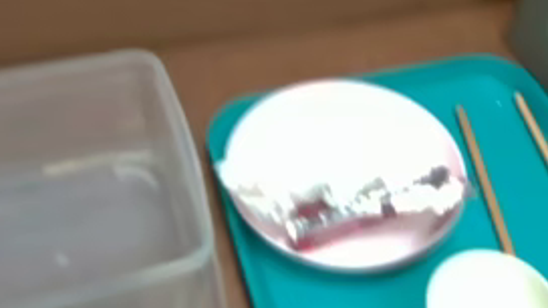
From the viewpoint of this photo, pixel (x=41, y=164) is 20.0 in away.
The range from the camera to pixel (x=33, y=238) is 18.9 in.
Seen from the camera, pixel (x=109, y=35) lies at a depth of 24.2 in.
Comparing pixel (x=309, y=298) with pixel (x=238, y=115), the nearer to the camera is pixel (x=309, y=298).
Pixel (x=307, y=137) has a depth from the camera of 21.7 in.
The direct distance between pixel (x=33, y=238) and pixel (x=166, y=1) works out to 9.7 in.
